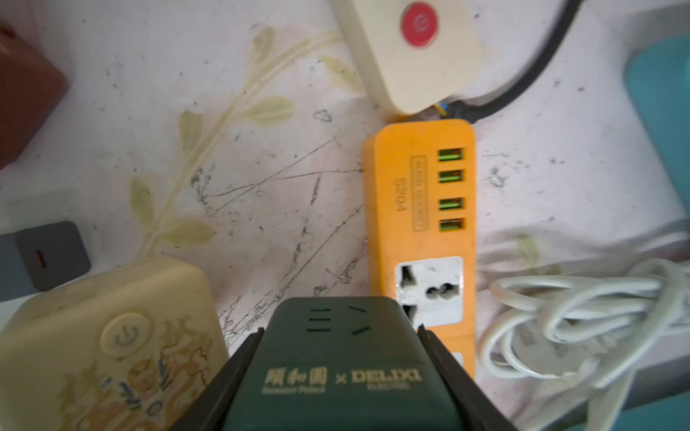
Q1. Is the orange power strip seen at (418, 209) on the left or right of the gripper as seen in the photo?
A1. Right, judging by the image.

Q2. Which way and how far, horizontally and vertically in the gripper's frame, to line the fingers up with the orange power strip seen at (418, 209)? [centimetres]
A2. In the gripper frame, pointing the fingers straight at the orange power strip seen at (418, 209) calls for a shift of 3.7 centimetres to the right and 3.6 centimetres up.

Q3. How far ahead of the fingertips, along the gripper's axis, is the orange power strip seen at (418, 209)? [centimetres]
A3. About 4.0 centimetres.

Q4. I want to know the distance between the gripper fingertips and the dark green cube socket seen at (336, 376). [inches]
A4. About 1.4 inches from the dark green cube socket seen at (336, 376).

